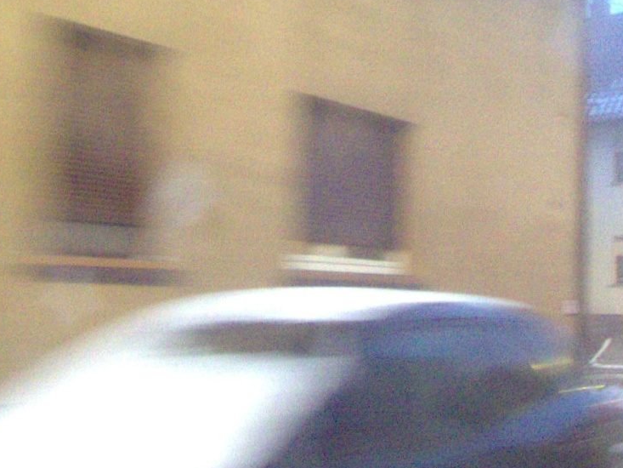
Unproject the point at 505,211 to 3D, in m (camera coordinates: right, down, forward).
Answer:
(2.14, -0.24, 9.78)

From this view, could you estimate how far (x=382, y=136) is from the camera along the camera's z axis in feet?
27.2

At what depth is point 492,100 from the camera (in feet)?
31.5

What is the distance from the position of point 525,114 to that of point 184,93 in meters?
5.29

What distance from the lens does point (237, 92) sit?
662 cm

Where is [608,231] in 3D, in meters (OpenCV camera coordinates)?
(8.17, -0.01, 24.51)

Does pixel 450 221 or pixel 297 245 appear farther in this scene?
pixel 450 221

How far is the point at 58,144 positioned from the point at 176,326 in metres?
2.65

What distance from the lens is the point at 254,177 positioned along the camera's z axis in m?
6.71

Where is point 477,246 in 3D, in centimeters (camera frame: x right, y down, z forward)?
(174, 14, 927)

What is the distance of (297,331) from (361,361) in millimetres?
1762

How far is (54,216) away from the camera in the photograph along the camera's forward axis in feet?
18.2

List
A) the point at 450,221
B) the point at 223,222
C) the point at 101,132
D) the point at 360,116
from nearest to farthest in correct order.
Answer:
the point at 101,132, the point at 223,222, the point at 360,116, the point at 450,221

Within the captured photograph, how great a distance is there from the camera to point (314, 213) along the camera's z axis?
24.3 feet

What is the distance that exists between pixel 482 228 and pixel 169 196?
14.4ft

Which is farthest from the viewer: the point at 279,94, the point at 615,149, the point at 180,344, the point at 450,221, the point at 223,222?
the point at 615,149

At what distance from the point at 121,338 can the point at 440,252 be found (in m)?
5.81

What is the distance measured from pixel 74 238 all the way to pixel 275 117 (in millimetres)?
2085

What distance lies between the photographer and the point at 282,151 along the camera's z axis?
22.9 ft

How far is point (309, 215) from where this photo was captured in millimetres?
7353

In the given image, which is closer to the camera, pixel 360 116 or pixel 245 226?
pixel 245 226

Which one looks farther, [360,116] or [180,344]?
[360,116]

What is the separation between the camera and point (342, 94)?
7.60 metres
